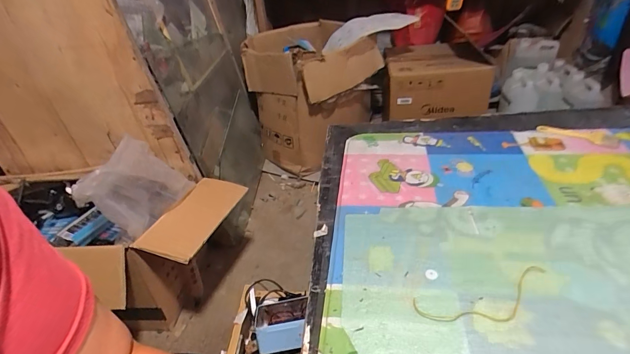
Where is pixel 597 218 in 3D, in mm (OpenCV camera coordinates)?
(517, 77, 641)

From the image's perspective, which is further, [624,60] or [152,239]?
[624,60]

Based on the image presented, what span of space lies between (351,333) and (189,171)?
593mm

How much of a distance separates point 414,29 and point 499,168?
3.354ft

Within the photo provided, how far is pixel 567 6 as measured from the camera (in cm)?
165.7

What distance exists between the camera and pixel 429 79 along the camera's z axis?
1.211 m

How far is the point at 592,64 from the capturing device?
135.9 centimetres

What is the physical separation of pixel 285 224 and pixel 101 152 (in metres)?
0.560

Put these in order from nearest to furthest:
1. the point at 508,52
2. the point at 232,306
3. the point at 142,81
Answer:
the point at 142,81
the point at 232,306
the point at 508,52

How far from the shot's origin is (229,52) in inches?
47.85

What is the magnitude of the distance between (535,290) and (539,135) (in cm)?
49.5

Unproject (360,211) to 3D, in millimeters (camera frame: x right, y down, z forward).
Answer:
(95, 73, 732)

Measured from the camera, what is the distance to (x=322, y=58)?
1.064m

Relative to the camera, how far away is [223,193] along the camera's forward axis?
810mm

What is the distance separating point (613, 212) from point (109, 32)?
1.037 metres

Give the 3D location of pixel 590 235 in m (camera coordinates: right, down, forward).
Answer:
(0.480, 0.103, 0.610)

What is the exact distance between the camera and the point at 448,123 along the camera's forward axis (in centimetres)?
101.3

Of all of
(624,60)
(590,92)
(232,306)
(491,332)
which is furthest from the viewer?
(590,92)

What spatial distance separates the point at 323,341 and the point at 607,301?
1.381 ft

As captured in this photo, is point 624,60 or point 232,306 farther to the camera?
point 624,60

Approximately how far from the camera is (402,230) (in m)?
0.677

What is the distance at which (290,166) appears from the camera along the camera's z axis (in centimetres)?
132.6

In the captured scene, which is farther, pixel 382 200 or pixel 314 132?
pixel 314 132
